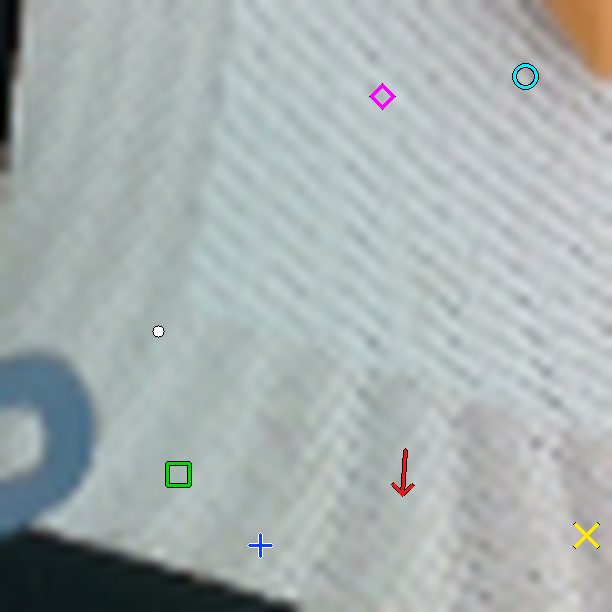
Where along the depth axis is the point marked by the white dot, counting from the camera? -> approx. 25.8 cm
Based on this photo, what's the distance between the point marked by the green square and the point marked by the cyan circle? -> approx. 9.4 cm
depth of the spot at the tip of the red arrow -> approx. 27.3 cm
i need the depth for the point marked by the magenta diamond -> approx. 25.2 cm
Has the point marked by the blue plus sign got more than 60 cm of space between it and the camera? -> no
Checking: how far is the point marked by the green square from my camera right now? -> approx. 26.6 cm
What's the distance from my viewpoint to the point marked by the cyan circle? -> approx. 25.5 cm
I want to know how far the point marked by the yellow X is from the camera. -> approx. 28.1 cm
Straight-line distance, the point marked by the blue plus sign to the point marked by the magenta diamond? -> approx. 7.8 cm
